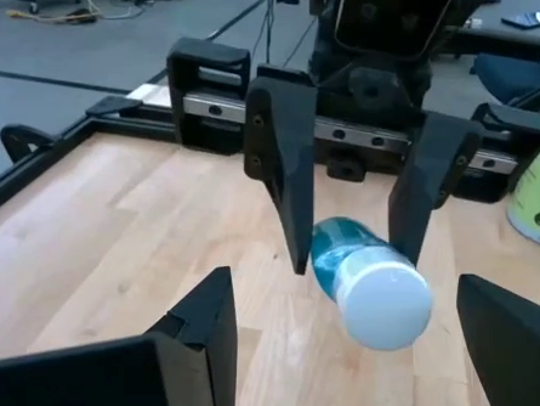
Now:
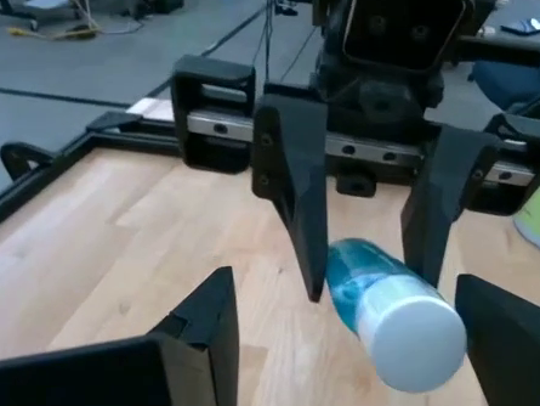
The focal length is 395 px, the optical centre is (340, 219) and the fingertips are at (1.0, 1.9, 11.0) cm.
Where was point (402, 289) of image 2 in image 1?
[376, 256]
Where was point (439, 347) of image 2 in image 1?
[406, 311]
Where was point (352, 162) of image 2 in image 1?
[342, 146]
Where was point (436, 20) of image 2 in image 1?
[424, 8]
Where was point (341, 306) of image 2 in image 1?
[321, 274]
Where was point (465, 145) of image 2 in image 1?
[449, 131]
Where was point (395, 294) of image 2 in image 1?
[370, 259]
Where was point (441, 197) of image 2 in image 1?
[424, 181]
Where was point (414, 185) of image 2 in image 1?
[401, 171]
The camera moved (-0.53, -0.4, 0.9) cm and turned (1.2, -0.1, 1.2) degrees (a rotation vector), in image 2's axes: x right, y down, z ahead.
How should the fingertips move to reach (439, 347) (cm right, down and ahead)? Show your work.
In image 1: (406, 311)
Lens distortion: small
With the camera's turn undone = (406, 311) rotated by (-1.2, 0.1, -1.2) degrees = (409, 318)
Parallax in x = 409 - 439 = -30 px
Pixels from centre = 409 - 340 = 69 px
Depth = (focal length × move right - pixels from centre × move ahead) / parallax = (395 × (-0.53) - 69 × 0.9) / (-30) = (-209.35 - 62.1) / (-30) = -271.45 / (-30) = 9.0 cm
Right of the camera = (x - centre x) × depth / focal length = (439 - 340) × 9.0 / 395 = 2.3 cm
Down from the camera = (y - centre y) × depth / focal length = (347 - 219) × 9.0 / 395 = 2.9 cm
Offset = (right, down, depth) - fingertips = (2.3, 2.9, 9.0) - (1.0, 1.9, 11.0) = (1.3, 1.0, -2.0) cm
If I closed now, would that point be between the fingertips? yes
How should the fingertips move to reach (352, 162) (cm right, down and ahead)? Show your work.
In image 1: (342, 146)
Lens distortion: small
With the camera's turn undone = (342, 146) rotated by (-1.2, 0.1, -1.2) degrees = (341, 154)
Parallax in x = 341 - 352 = -11 px
Pixels from centre = 341 - 340 = 1 px
Depth = (focal length × move right - pixels from centre × move ahead) / parallax = (395 × (-0.53) - 1 × 0.9) / (-11) = (-209.35 - 0.9) / (-11) = -210.25 / (-11) = 19.1 cm
Right of the camera = (x - centre x) × depth / focal length = (352 - 340) × 19.1 / 395 = 0.6 cm
Down from the camera = (y - centre y) × depth / focal length = (162 - 219) × 19.1 / 395 = -2.8 cm
Offset = (right, down, depth) - fingertips = (0.6, -2.8, 19.1) - (1.0, 1.9, 11.0) = (-0.4, -4.7, 8.1) cm
If I closed now, would that point be between the fingertips? no
